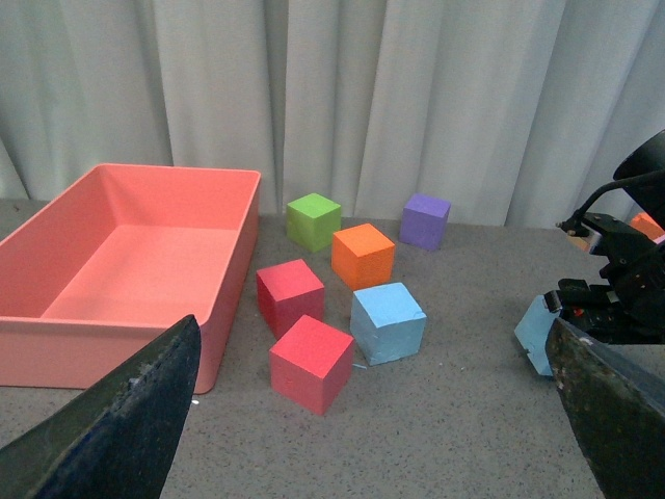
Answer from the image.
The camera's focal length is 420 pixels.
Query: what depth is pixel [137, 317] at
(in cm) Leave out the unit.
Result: 49.6
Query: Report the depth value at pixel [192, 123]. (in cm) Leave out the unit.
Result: 64.5
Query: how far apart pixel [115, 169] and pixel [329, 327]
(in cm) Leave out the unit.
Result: 42.5
